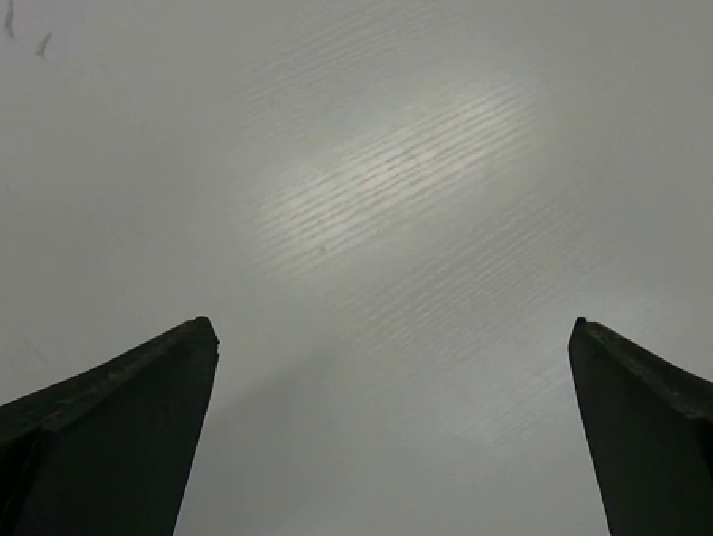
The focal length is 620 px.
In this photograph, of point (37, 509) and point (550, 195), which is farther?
point (550, 195)

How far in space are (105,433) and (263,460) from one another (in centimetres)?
22.4

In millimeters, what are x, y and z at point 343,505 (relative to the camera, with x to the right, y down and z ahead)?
(-7, 122, 325)

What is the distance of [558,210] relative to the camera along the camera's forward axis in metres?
0.35

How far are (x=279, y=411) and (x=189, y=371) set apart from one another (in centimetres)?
18.8

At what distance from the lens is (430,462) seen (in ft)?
1.10

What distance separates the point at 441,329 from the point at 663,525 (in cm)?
24.7

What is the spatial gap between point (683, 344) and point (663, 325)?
0.02 m

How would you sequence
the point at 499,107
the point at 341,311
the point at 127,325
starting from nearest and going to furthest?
1. the point at 127,325
2. the point at 341,311
3. the point at 499,107

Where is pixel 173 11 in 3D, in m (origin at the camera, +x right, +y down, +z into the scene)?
(-0.090, -0.126, 0.312)

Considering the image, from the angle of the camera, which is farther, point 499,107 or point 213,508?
point 499,107

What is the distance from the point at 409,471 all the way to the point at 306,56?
22.6cm

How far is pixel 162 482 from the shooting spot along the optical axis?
12.4 centimetres

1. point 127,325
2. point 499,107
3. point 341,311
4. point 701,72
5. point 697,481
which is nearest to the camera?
point 697,481

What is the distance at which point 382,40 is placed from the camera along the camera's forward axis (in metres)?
0.34

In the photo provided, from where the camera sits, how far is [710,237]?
37.9 cm

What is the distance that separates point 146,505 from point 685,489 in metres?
0.09

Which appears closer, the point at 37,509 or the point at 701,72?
the point at 37,509

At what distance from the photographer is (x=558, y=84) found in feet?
1.17

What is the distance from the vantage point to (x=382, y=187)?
1.091ft

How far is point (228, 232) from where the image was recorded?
0.32 metres

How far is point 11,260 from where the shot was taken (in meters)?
0.29

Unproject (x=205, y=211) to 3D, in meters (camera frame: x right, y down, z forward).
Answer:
(-0.074, -0.028, 0.313)
